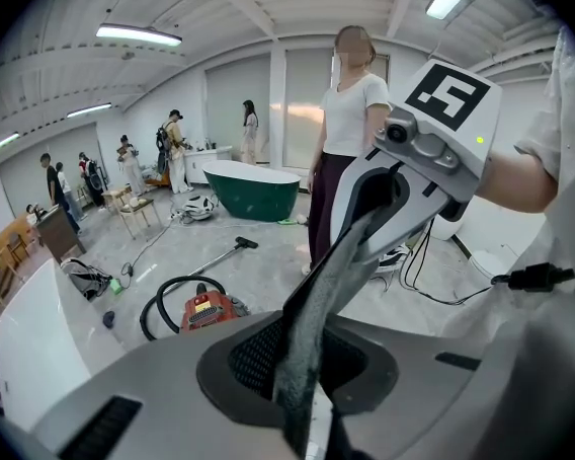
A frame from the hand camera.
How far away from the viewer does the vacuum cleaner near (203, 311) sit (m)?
0.46
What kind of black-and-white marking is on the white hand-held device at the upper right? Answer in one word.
Marker
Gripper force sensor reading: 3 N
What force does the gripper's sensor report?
3 newtons
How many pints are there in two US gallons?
There are 16 pints in two US gallons.
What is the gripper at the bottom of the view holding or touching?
It is touching a strip of grey, cloth-like material.
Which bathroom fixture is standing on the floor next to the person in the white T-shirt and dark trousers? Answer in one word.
Bathtub
